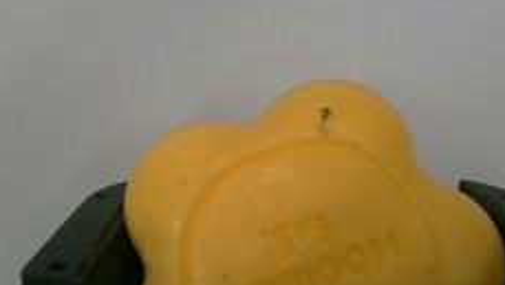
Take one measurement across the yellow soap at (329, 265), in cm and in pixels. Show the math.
Physical size ≈ 5.0 cm
Edge pixels: (146, 265), (503, 265)
Size in the image = 503 - 146 = 357 px
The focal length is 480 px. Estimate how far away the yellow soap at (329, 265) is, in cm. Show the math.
Depth = focal length * physical size / size in the image = 480 * 5.0 / 357 = 6.7 cm
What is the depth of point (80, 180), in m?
0.109
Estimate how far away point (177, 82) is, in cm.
11.4
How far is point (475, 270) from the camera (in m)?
0.064
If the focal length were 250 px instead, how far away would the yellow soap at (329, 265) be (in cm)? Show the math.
Depth = focal length * physical size / size in the image = 250 * 5.0 / 357 = 3.5 cm
